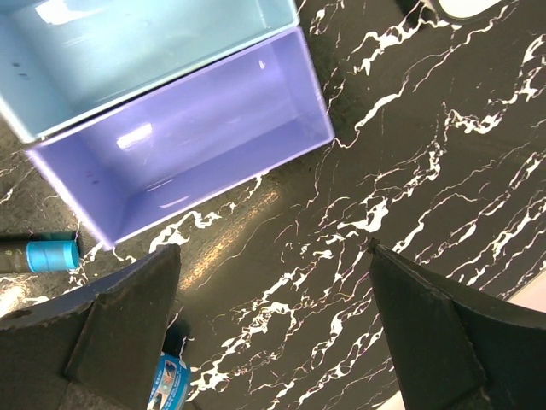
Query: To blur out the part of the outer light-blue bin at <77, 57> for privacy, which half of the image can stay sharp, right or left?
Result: Right.
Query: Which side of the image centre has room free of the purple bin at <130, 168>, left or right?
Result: Right.
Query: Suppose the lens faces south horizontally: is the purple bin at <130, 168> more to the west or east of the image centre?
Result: East.
